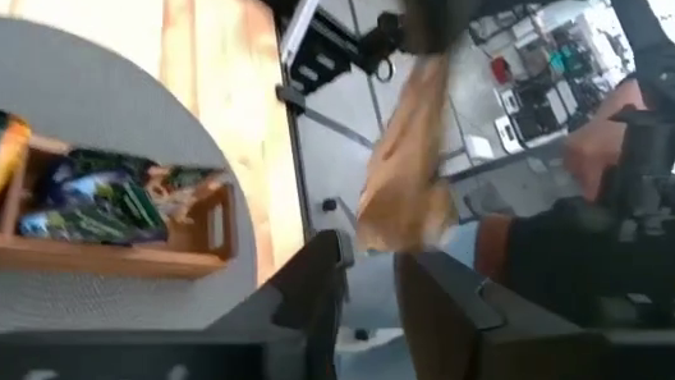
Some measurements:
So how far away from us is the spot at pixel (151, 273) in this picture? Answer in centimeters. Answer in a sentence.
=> The range from the camera to the spot at pixel (151, 273) is 34 cm.
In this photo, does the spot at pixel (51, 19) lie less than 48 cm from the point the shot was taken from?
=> Yes.
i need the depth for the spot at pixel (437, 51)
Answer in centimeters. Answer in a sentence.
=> The camera is separated from the spot at pixel (437, 51) by 10 cm.
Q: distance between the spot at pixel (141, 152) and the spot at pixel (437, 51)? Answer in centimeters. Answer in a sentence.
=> The real-world distance between the spot at pixel (141, 152) and the spot at pixel (437, 51) is approximately 36 cm.
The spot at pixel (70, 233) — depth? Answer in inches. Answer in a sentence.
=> The distance between the lens and the spot at pixel (70, 233) is 10 in.
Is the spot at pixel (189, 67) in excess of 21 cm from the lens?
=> Yes.
